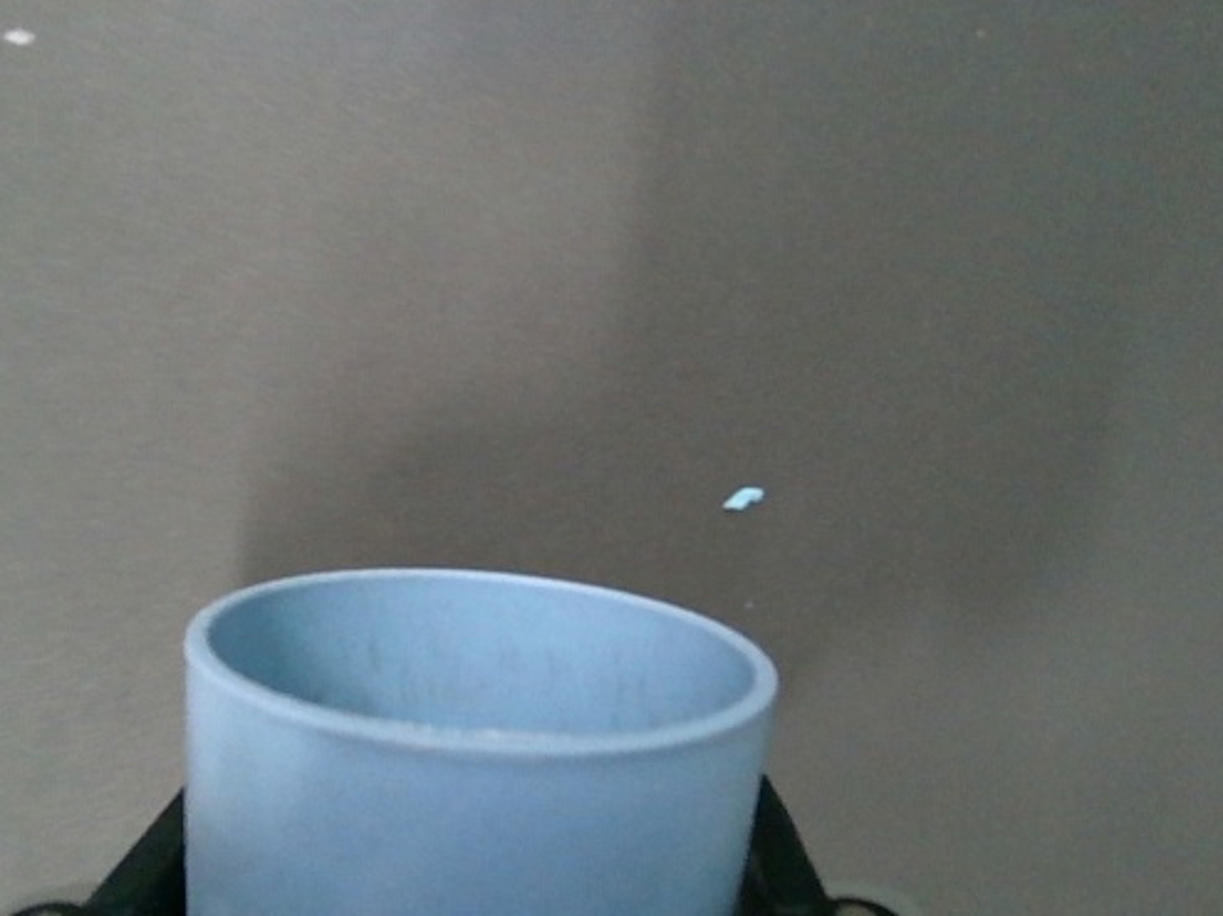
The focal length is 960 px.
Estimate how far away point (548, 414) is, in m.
0.18
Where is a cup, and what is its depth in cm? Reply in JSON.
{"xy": [474, 783], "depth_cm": 9.8}
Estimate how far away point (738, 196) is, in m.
0.18
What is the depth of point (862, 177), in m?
0.18
